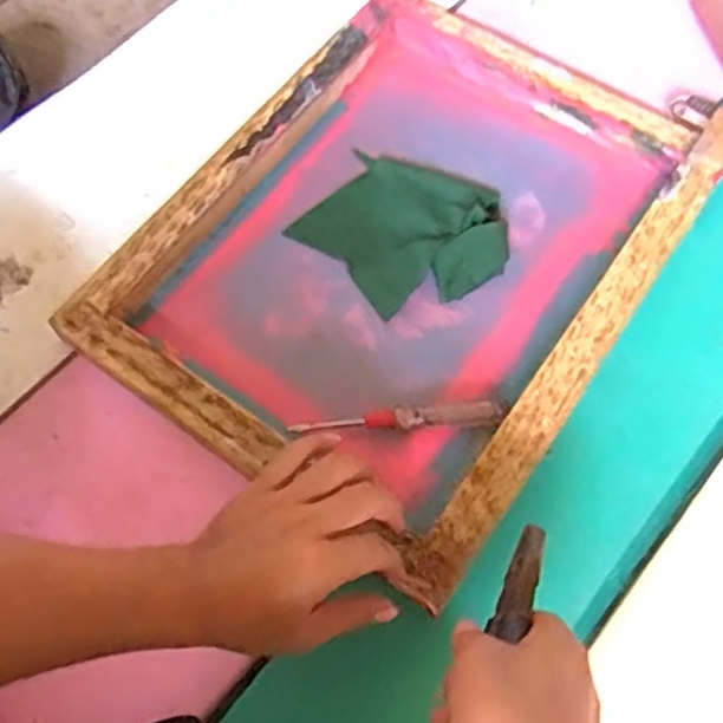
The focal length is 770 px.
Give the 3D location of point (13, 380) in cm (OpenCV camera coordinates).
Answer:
(-28.2, 1.6, 62.3)

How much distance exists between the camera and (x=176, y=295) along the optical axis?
2.089ft

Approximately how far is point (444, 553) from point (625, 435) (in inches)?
7.22

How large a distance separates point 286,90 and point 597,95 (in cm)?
27.8

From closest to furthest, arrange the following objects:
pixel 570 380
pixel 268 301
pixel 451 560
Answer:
pixel 451 560 < pixel 570 380 < pixel 268 301

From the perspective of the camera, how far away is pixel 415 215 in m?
0.644

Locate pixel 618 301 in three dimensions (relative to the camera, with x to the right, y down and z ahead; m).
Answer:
(0.200, -0.047, 0.599)

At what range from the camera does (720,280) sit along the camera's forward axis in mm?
644

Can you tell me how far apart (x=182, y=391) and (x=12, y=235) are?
0.773 ft

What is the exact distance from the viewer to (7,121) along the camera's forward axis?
72.3 cm

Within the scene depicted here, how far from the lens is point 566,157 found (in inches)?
26.98

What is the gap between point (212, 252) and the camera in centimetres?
65.7

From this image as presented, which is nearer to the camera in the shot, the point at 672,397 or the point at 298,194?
the point at 672,397

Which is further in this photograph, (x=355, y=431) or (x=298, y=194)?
(x=298, y=194)

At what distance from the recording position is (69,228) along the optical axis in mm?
684

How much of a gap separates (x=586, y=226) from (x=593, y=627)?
335 millimetres

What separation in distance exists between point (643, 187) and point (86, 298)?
0.476 metres

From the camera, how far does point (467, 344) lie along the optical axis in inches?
25.03

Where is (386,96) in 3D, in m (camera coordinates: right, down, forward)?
(0.024, -0.247, 0.715)

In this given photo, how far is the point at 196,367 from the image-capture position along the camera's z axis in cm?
58.3

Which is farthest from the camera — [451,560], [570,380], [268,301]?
[268,301]

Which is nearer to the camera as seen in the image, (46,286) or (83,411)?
(83,411)
